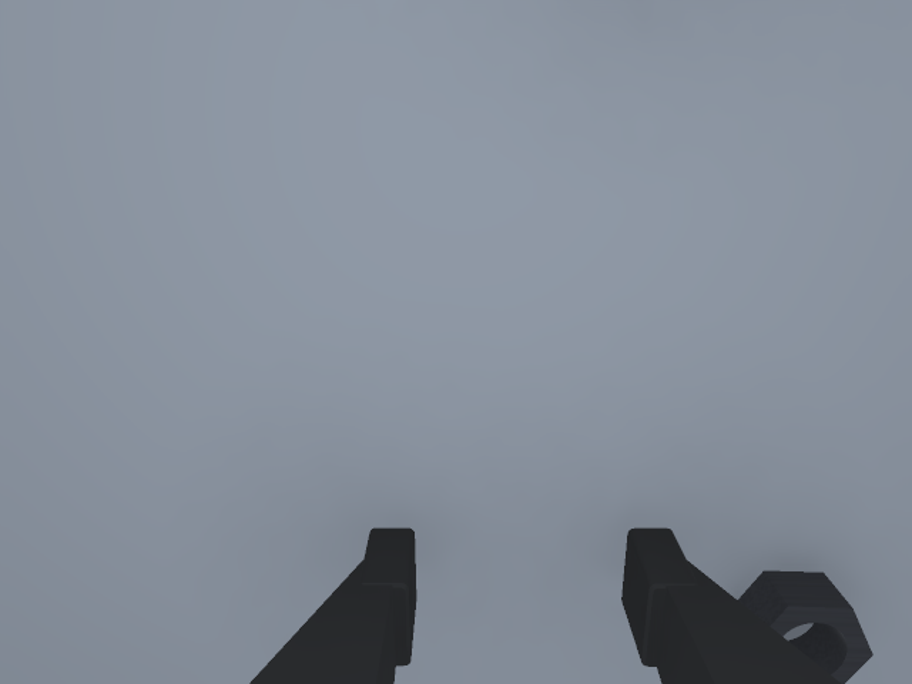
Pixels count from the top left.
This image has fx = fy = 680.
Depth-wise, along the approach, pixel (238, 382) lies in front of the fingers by 8 millimetres.
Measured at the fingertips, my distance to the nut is 50 millimetres.
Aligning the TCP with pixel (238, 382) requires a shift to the left.
